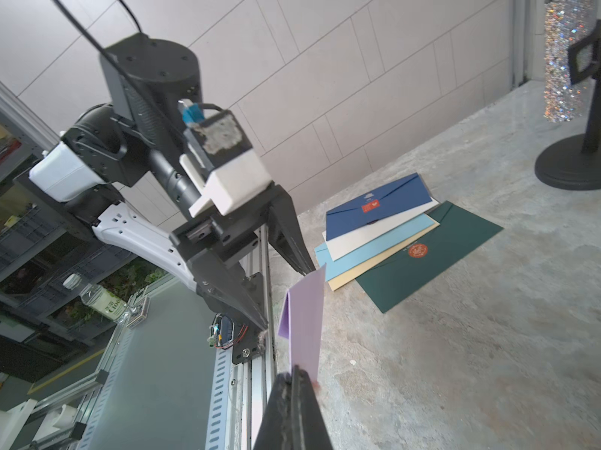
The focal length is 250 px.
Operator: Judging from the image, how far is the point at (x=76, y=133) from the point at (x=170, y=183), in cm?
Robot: 10.3 centimeters
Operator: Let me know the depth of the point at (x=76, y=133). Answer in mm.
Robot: 245 millimeters
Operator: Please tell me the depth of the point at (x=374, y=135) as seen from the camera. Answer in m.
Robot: 0.715 meters
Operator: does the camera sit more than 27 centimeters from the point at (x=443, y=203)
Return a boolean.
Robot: true
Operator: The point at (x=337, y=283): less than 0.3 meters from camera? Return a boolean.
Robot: false
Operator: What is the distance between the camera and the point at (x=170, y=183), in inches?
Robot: 9.8 inches
